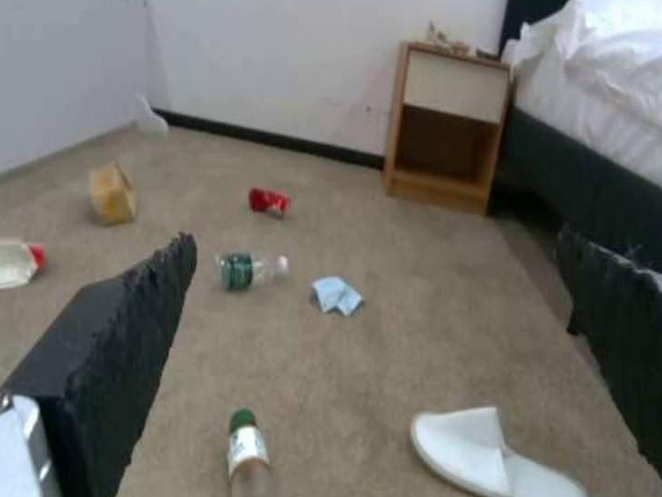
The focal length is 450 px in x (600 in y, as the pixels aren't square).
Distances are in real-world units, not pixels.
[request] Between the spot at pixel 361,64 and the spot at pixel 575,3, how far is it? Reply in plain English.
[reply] Measured in 3D, the distance from the spot at pixel 575,3 to the spot at pixel 361,64 is 0.84 m.
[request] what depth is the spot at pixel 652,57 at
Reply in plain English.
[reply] The camera's distance to the spot at pixel 652,57 comes out to 0.89 m.
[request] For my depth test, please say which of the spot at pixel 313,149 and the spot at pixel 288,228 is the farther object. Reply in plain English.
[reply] Between the spot at pixel 313,149 and the spot at pixel 288,228, the greater distance from the camera belongs to the spot at pixel 313,149.
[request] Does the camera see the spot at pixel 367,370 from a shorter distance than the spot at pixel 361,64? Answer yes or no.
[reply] Yes.
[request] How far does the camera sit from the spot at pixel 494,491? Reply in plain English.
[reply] Relative to the camera, the spot at pixel 494,491 sits at a depth of 0.64 m.
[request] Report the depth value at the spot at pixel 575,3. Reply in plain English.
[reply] The distance from the camera to the spot at pixel 575,3 is 1.31 m.
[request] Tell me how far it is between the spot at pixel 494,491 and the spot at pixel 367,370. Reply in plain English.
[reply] In the real scene, the spot at pixel 494,491 and the spot at pixel 367,370 are separated by 0.29 m, point to point.
